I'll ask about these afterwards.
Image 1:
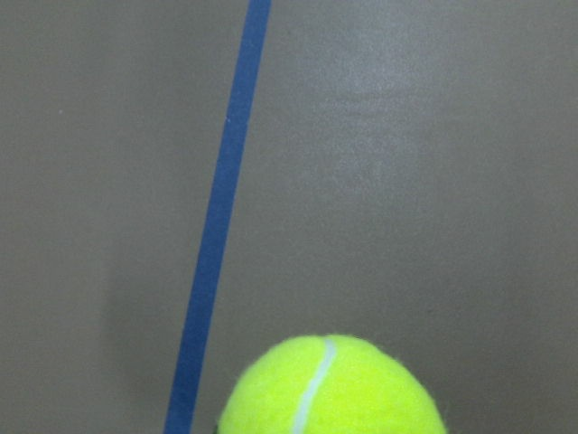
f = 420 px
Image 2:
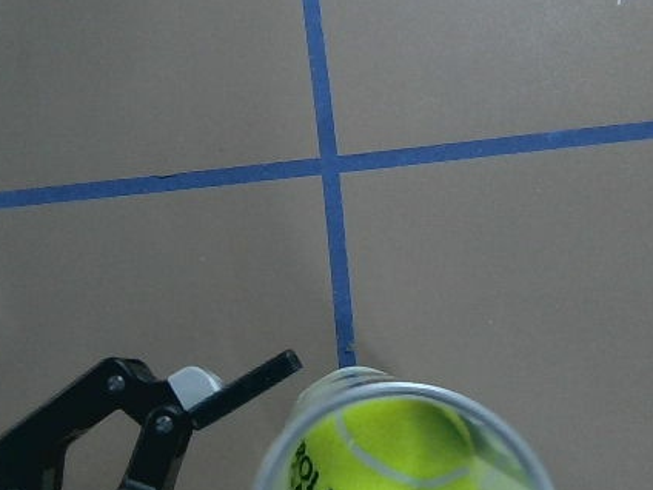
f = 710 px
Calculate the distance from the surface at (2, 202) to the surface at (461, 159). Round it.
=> 11 in
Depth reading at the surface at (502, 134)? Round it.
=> 16 in
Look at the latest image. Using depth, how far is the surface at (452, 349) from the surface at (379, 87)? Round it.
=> 6 in
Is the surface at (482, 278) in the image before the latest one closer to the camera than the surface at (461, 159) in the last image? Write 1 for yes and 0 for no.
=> 1
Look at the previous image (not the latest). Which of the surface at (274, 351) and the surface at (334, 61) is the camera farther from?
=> the surface at (334, 61)
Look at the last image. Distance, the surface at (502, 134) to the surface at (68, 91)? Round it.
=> 10 in
